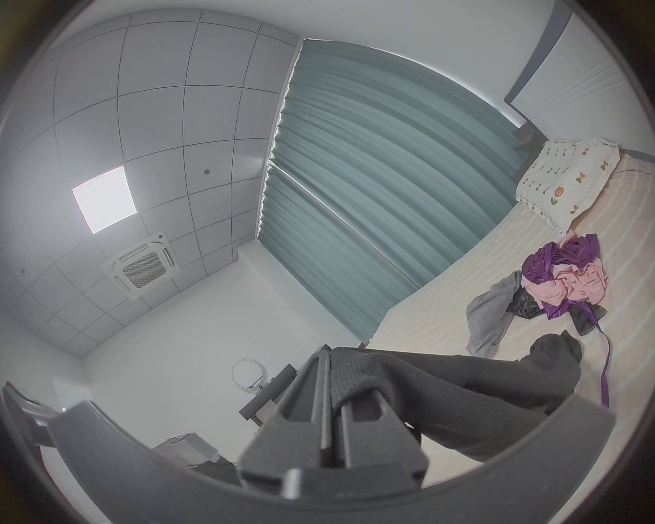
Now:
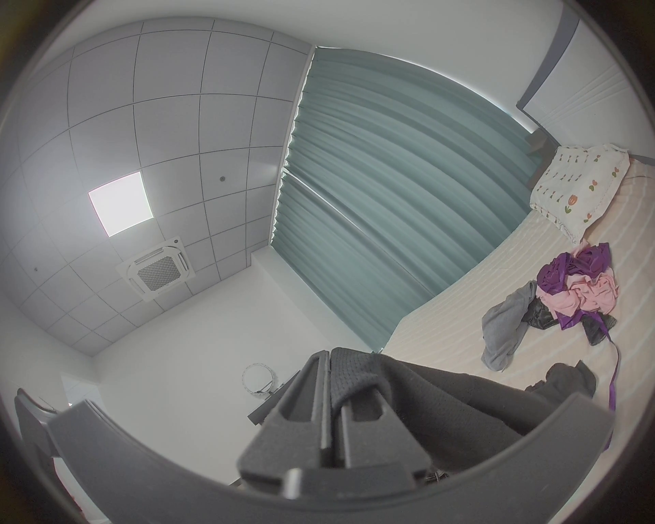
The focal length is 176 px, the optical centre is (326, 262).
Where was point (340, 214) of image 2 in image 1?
[326, 207]
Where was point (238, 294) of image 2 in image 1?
[225, 290]
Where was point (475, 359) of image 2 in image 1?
[460, 348]
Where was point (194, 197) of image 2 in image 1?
[179, 191]
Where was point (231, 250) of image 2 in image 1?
[217, 245]
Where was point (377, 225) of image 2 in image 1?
[363, 218]
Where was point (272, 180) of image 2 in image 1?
[258, 172]
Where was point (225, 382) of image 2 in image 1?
[215, 378]
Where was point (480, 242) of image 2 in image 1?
[466, 234]
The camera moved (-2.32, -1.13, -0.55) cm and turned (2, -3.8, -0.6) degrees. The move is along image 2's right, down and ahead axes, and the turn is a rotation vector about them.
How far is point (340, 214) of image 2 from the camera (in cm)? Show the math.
In image 1: (326, 207)
Lens distortion: small
Without the rotation = (326, 207) rotated by (-2, 3.8, 0.6) degrees = (338, 214)
Disparity in x = 338 − 340 = -2 px, too small to triangulate
Depth ≈ 210.5 cm
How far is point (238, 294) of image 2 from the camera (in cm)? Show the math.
In image 1: (225, 290)
Lens distortion: too large to triangulate
Depth ≈ 304.7 cm
